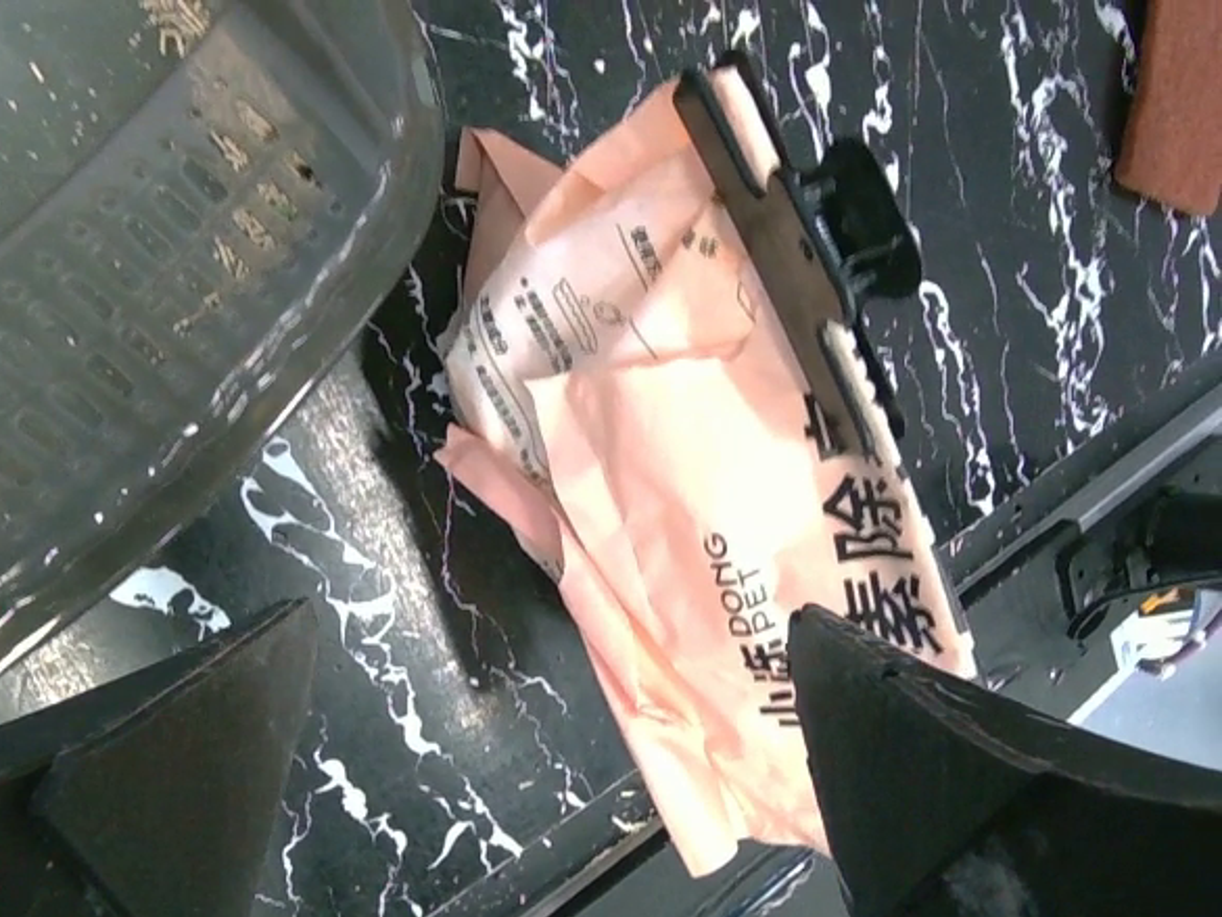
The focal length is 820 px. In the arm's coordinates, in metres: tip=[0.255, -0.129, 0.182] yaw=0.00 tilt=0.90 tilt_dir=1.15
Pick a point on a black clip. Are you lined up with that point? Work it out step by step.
Black clip: at (830, 241)
Where the gripper would land if lowered vertically: (335, 529)
Gap right in the picture ≈ 0.071 m
Gap up in the picture ≈ 0.077 m
Picture right, in the arm's axes = (cos(yaw), sin(yaw)) = (cos(0.00), sin(0.00)) = (1.000, 0.000)
Picture up, in the arm's axes = (-sin(yaw), cos(yaw)) = (0.000, 1.000)
Move = gap right · picture right + gap up · picture up = 0.071 · (1.000, 0.000) + 0.077 · (0.000, 1.000) = (0.071, 0.077) m
New position = tip + move = (0.255, -0.129) + (0.071, 0.077) = (0.326, -0.052) m
Distance to move = √(0.071² + 0.077²) = 0.105 m
Lined up (within 0.02 m)? 0.105 ≥ 0.02, so no
